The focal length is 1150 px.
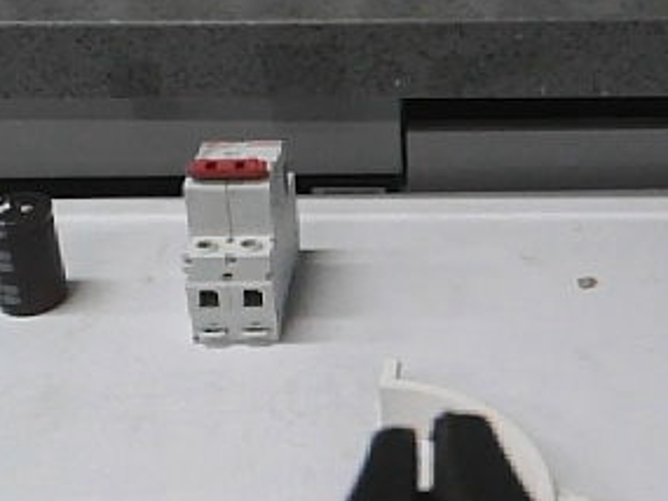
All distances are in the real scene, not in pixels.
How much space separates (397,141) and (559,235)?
0.096m

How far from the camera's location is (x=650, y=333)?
466 millimetres

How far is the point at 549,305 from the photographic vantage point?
48.9cm

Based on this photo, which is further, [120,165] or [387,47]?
[120,165]

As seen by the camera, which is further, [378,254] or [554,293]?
[378,254]

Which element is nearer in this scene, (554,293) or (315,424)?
(315,424)

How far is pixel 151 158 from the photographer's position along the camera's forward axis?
1.944ft

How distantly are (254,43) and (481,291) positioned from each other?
160mm

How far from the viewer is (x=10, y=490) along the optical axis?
412 mm

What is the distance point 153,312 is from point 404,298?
10.8cm

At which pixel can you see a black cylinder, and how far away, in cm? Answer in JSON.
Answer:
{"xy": [22, 258], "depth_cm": 49.7}

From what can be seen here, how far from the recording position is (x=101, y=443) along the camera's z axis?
43.0cm

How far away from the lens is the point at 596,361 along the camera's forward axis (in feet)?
1.480

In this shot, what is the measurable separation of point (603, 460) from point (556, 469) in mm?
17

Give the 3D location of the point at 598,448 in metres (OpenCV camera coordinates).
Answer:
(0.094, 0.070, 0.406)

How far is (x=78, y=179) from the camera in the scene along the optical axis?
1.979 feet

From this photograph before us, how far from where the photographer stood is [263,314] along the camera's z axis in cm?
47.0

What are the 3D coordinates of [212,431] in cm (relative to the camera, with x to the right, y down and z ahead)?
(-4.4, 6.6, 43.1)
